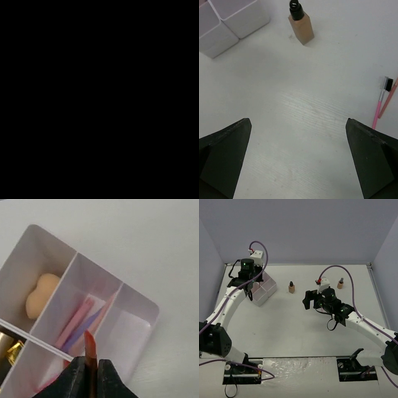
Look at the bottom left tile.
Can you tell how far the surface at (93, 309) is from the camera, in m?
0.388 m
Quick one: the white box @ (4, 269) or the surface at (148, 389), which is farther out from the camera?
The surface at (148, 389)
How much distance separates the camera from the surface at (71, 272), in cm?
29.9 cm
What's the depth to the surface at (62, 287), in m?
0.297 m
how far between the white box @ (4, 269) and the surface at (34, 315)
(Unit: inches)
2.7 in
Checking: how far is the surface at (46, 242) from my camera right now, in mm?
307 mm
